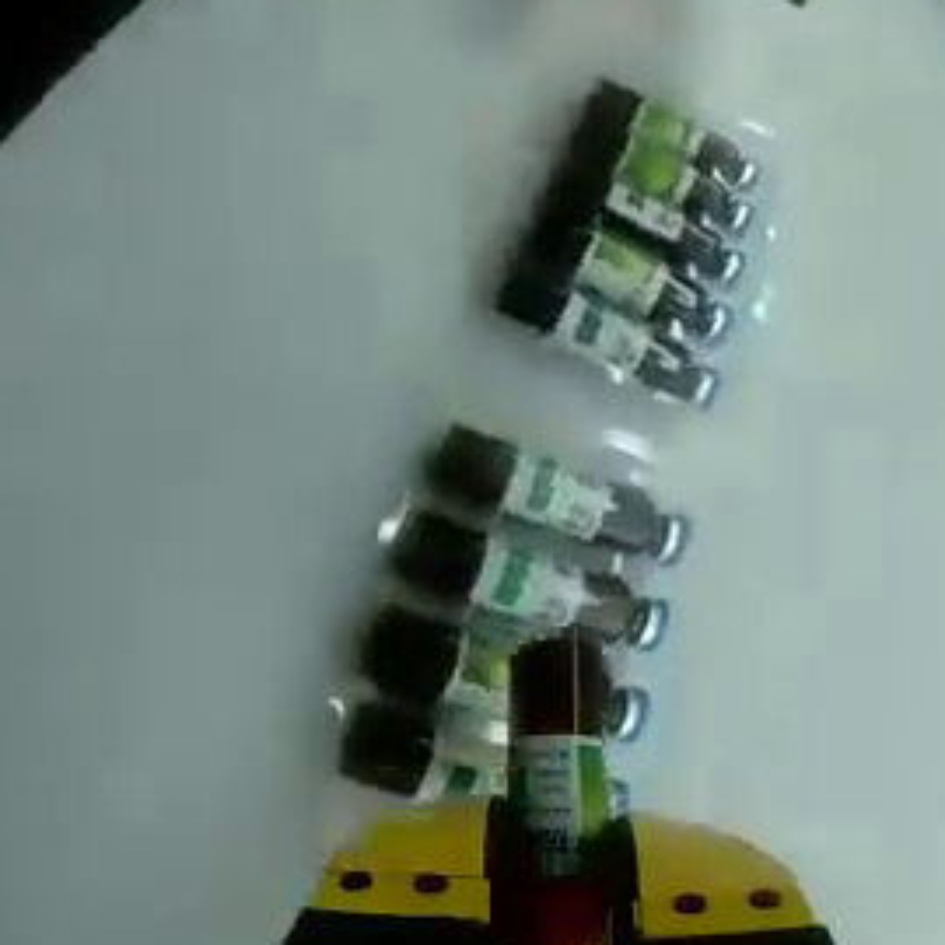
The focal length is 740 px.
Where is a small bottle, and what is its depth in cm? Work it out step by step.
Location: (572, 323)
Edge pixels: (504, 284), (711, 394)
Span in pixels = sqrt((711 - 504)**2 + (394 - 284)**2) = 234 px
True span ~ 6.8 cm
Depth = focal length * true span / span in pixels = 740 * 6.8 / 234 = 21.5 cm
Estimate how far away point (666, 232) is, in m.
0.226
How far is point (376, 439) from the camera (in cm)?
19.0
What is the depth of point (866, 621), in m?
0.231
